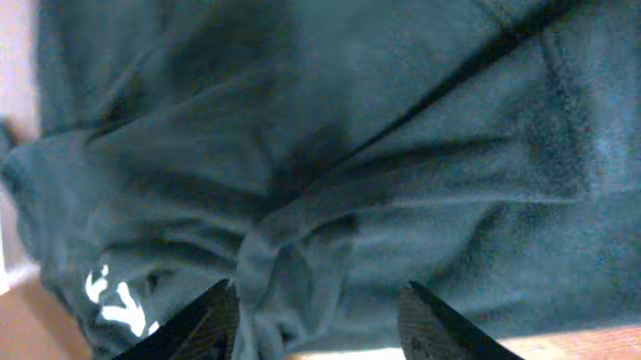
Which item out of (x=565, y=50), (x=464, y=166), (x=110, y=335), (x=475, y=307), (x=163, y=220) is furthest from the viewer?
(x=110, y=335)

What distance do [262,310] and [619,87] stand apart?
0.192 m

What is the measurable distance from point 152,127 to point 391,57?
0.575ft

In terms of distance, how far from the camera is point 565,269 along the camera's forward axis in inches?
4.74

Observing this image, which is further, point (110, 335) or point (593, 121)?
point (110, 335)

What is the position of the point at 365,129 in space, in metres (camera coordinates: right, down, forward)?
(0.022, -0.022, 0.148)

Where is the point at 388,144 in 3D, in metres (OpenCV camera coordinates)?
(0.030, -0.015, 0.141)

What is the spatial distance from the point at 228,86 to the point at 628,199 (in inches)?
7.02

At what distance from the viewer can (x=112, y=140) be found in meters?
0.252

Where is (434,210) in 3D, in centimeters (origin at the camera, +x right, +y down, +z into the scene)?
(5.0, 1.4, 14.0)

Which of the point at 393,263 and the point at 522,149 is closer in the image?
the point at 522,149

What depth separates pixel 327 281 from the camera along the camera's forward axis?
18.5 centimetres

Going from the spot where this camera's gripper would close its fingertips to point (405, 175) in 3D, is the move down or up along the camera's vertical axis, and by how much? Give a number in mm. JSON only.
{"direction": "up", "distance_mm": 36}

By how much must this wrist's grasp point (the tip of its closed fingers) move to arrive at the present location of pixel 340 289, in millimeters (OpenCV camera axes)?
(13, 28, 90)

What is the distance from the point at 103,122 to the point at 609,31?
30.7cm

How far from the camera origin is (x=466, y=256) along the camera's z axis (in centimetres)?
14.1

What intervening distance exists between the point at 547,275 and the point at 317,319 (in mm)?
123

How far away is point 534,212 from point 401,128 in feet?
0.192

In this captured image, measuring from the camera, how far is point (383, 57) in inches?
5.21

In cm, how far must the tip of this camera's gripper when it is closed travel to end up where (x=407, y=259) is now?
7.6

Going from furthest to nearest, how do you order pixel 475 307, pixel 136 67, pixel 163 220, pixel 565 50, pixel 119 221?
pixel 119 221 → pixel 163 220 → pixel 136 67 → pixel 475 307 → pixel 565 50

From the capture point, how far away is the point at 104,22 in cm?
21.7

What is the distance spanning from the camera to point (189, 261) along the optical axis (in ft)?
0.846

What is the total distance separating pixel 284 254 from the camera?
186 mm

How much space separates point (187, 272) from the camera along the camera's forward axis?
0.894 feet

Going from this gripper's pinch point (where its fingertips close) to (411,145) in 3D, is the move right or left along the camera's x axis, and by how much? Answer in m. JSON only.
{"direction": "right", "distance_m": 0.039}

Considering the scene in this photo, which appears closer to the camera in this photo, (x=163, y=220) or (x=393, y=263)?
(x=393, y=263)
